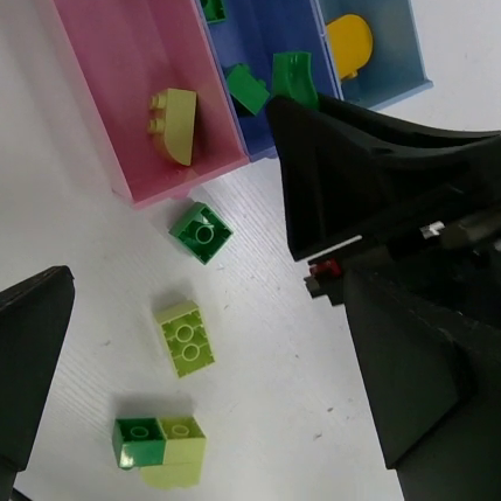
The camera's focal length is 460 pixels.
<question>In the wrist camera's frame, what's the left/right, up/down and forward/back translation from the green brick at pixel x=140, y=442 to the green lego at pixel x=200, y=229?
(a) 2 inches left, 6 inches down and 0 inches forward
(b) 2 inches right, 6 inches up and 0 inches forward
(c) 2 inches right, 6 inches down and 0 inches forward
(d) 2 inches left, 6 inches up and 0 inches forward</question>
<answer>(b)</answer>
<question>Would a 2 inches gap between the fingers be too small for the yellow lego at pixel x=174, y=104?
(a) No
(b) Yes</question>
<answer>(a)</answer>
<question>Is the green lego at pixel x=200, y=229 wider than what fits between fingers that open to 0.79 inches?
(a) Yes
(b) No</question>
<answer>(a)</answer>
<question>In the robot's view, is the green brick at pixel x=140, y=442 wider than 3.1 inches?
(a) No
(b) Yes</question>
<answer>(a)</answer>
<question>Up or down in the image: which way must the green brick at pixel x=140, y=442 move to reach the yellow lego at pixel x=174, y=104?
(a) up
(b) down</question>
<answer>(a)</answer>
